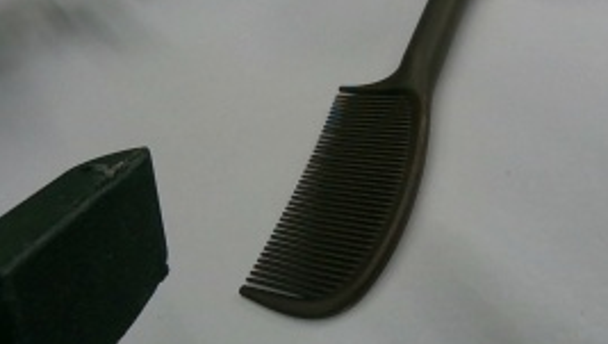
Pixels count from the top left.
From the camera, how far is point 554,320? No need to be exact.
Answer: 14 cm
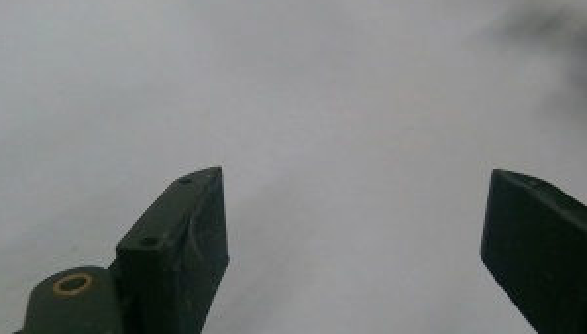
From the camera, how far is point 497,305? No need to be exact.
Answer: 19 cm
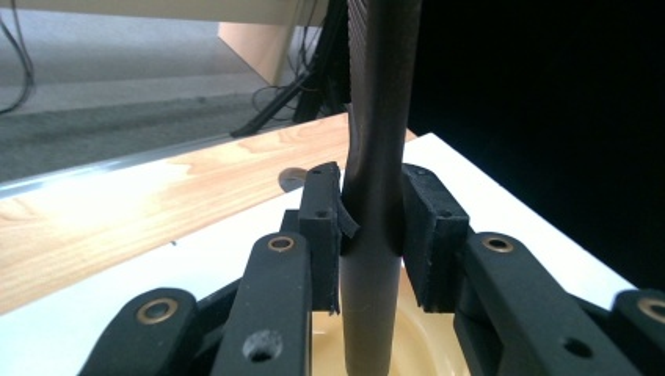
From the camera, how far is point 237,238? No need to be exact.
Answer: 27 cm
